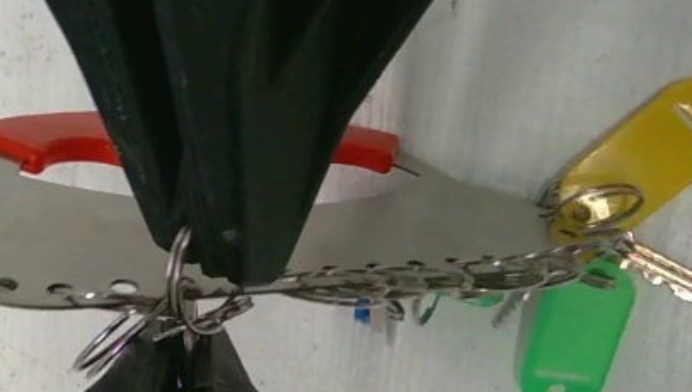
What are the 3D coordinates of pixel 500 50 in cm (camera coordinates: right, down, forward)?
(4.0, -3.9, 21.3)

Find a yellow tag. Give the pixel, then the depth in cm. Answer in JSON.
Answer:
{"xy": [651, 147], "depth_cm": 20.4}

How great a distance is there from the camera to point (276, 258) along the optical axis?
0.106m

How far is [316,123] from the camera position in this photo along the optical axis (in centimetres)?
10.2

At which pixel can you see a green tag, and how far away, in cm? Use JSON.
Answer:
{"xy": [571, 338], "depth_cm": 20.5}

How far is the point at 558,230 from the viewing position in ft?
0.683

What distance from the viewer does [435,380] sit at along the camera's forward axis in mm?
228

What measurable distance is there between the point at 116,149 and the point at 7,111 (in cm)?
17.5

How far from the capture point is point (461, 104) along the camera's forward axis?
8.55 inches

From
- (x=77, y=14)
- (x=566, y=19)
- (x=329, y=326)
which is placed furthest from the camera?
(x=329, y=326)

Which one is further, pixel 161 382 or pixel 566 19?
pixel 566 19

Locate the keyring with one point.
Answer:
(113, 340)

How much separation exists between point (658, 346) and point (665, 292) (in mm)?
15

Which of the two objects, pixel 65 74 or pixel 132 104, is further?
pixel 65 74

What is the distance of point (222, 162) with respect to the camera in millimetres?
91

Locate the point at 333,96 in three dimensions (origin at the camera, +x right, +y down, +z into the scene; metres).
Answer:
(-0.002, -0.014, 0.104)

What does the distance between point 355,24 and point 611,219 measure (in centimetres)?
12.6

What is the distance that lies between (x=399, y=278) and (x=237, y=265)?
54 mm

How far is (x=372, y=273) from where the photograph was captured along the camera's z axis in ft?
0.495

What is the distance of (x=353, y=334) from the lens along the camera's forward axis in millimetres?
231

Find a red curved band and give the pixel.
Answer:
[40,144]

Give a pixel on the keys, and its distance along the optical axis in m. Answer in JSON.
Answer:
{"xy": [674, 276], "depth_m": 0.209}
